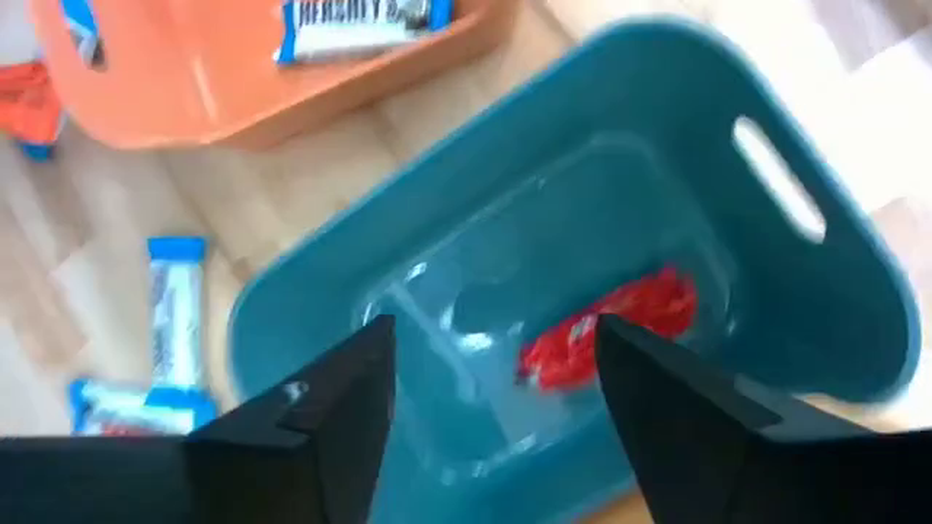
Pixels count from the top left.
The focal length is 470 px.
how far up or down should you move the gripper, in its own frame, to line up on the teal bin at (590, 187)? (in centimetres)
Up 1.0 cm
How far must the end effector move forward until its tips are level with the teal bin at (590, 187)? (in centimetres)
12.7 cm
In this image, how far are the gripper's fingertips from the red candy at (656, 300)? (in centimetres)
12.2 cm
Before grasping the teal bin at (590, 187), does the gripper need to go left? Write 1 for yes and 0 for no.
0
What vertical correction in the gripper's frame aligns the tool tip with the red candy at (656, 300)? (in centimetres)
Down 3.3 cm
